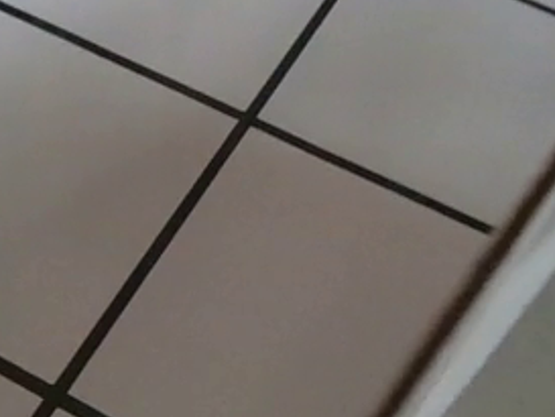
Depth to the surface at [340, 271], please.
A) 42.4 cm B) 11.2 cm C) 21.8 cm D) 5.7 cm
C) 21.8 cm

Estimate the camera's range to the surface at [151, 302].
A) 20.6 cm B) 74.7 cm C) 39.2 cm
A) 20.6 cm

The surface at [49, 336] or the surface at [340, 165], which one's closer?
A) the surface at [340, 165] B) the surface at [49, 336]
B) the surface at [49, 336]

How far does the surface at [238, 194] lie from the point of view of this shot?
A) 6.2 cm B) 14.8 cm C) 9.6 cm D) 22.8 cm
D) 22.8 cm

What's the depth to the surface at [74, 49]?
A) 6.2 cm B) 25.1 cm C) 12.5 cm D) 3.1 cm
B) 25.1 cm

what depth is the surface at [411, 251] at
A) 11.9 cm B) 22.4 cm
B) 22.4 cm

